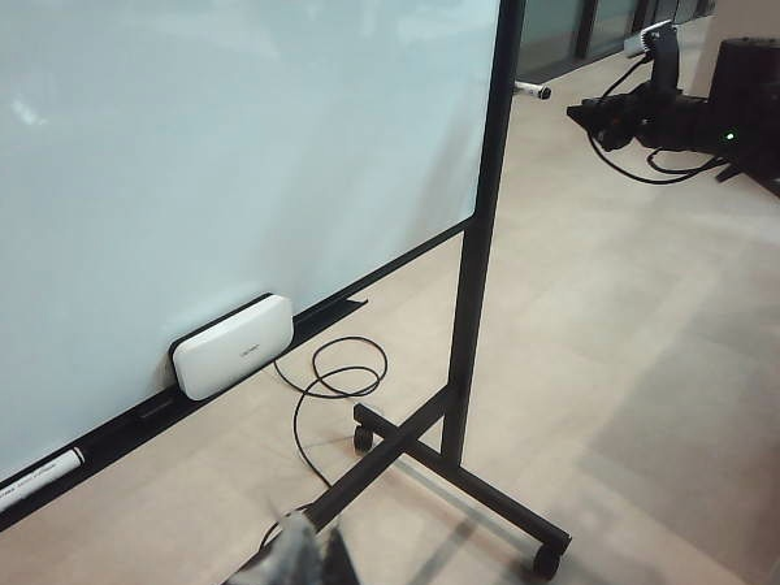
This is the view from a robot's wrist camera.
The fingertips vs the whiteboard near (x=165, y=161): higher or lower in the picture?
lower
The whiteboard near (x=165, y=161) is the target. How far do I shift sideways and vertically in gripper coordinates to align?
0.159 m left, then 0.041 m down
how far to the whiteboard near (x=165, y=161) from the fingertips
approximately 0.429 m
